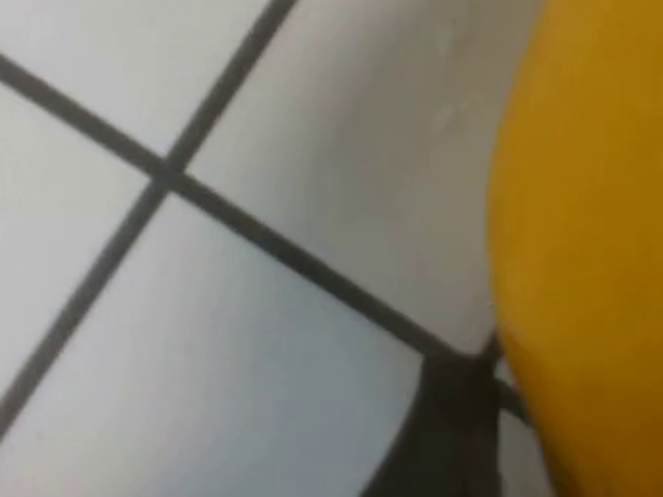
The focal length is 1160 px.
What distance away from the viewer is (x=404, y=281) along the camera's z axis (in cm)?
13.0

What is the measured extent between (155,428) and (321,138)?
0.120 feet

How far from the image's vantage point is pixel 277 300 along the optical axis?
5.10 inches

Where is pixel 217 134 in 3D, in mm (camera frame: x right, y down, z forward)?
(-12, -12, 127)

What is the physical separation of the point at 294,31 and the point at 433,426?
52 millimetres

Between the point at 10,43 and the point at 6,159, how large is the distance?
1.2 centimetres

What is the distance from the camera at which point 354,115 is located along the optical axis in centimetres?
12.8

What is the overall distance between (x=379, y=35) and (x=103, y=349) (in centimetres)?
4.5

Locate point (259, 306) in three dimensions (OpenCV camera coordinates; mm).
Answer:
(-8, 6, 130)

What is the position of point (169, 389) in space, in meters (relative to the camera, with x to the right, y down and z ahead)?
(-0.018, 0.015, 0.130)

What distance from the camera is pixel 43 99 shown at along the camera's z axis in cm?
12.7

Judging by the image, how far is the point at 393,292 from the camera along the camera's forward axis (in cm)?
13.0

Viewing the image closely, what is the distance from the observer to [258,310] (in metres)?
0.13

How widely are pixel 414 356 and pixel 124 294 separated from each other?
0.106 feet

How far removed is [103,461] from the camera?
0.428ft

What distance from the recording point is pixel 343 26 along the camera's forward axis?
0.13 metres

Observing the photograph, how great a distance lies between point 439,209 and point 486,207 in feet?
0.04

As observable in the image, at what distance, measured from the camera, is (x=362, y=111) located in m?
0.13
